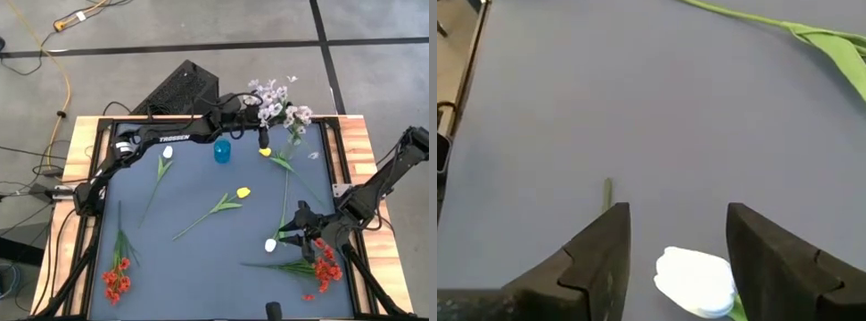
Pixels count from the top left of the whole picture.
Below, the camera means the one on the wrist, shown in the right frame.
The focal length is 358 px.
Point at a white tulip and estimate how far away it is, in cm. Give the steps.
Pixel: (696, 282)
Edges: (688, 312), (702, 252)
Size in the image = √((702 − 688)² + (312 − 252)²) = 62 px
Physical size ≈ 3.4 cm
Distance = focal length × physical size / size in the image = 358 × 3.4 / 62 = 19.6 cm
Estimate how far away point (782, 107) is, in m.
0.279
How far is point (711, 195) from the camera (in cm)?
25.8
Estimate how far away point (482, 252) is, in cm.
29.2
